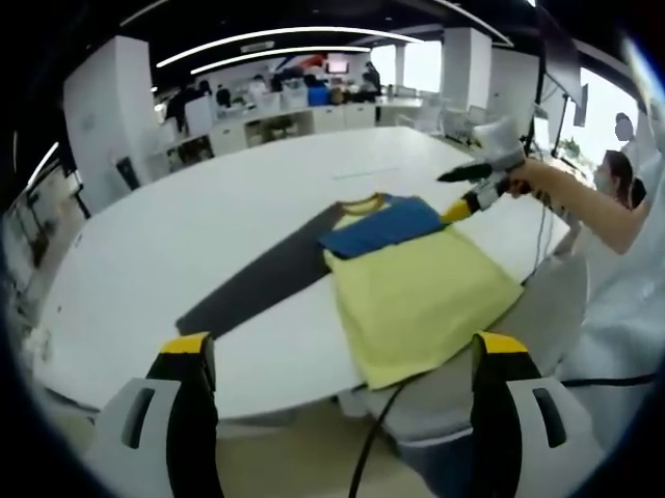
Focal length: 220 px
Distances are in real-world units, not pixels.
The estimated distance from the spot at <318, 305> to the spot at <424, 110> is 100.8 inches.
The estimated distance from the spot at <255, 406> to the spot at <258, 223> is 16.6 inches.
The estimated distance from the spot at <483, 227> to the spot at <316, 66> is 316.7 inches.
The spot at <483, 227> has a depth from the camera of 19.5 inches.
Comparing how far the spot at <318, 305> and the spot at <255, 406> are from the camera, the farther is the spot at <318, 305>.
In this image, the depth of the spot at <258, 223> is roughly 20.9 inches.
